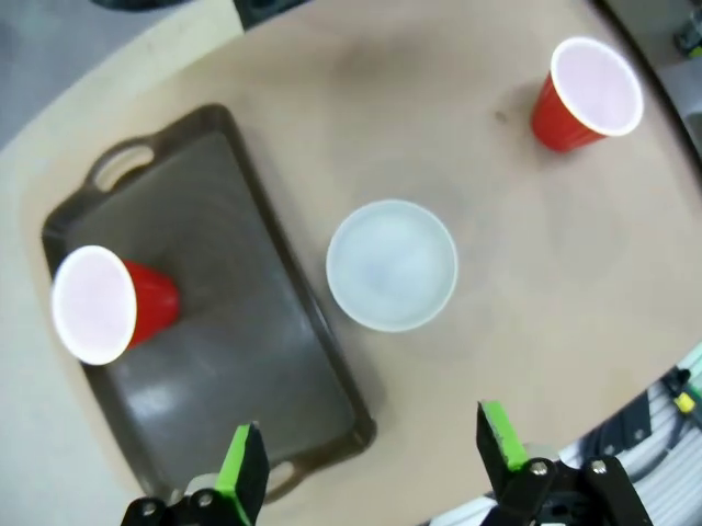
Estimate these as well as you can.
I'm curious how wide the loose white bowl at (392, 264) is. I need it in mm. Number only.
113
